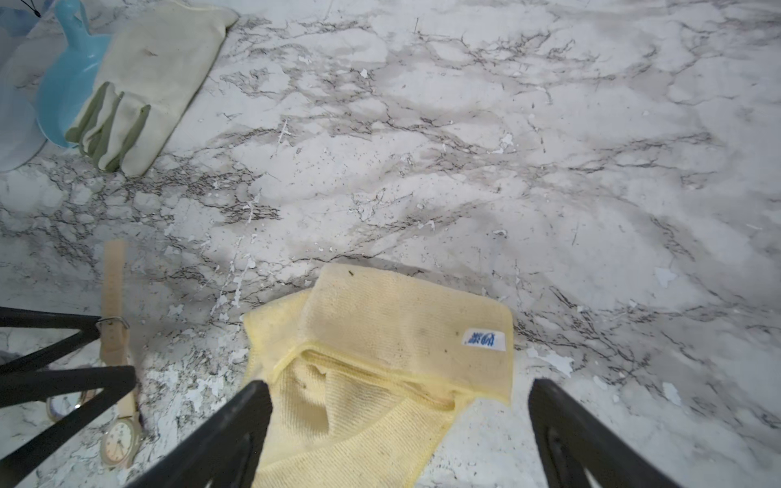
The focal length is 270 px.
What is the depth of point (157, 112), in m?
0.32
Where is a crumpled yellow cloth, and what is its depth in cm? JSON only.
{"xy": [379, 358], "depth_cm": 18.4}
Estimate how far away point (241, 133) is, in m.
0.31
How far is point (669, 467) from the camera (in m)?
0.18
